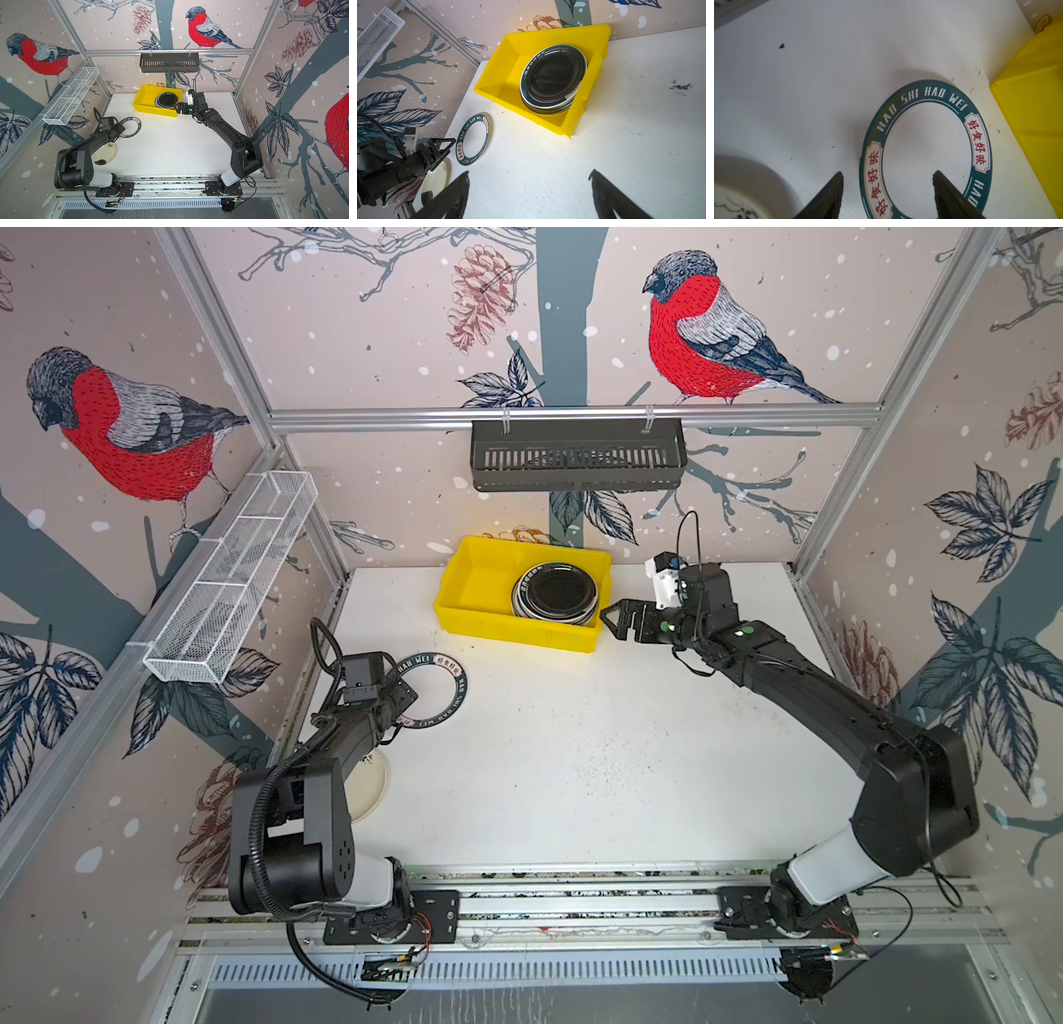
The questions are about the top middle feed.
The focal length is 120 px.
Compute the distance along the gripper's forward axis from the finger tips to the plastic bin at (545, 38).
35.8cm

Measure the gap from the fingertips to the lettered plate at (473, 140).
44.6cm

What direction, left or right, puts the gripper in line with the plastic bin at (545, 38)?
right

